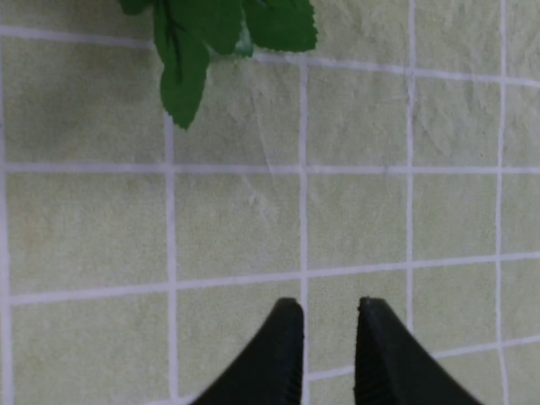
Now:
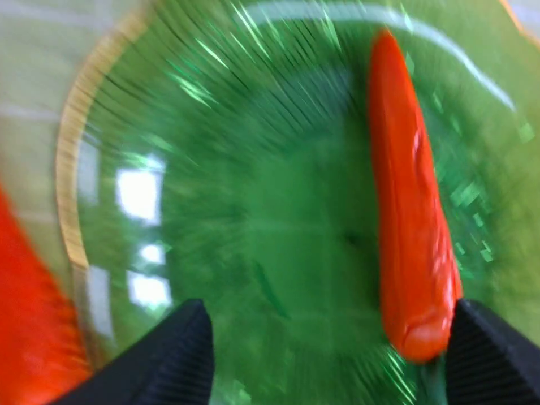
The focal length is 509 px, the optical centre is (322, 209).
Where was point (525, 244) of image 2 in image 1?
out of view
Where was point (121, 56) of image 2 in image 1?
out of view
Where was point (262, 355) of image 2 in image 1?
out of view
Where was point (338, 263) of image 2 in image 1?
out of view
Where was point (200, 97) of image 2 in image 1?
out of view
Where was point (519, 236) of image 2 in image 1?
out of view
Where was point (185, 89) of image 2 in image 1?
out of view
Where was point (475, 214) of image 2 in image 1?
out of view
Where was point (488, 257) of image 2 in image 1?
out of view
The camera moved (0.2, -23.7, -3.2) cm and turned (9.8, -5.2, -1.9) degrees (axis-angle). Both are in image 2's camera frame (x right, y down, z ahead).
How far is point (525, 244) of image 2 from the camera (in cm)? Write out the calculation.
Same point in image 1: out of view, so can't triangulate
Estimated depth ~ 27.8 cm
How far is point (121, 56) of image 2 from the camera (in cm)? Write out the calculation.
Same point in image 1: out of view, so can't triangulate
Estimated depth ~ 22.0 cm
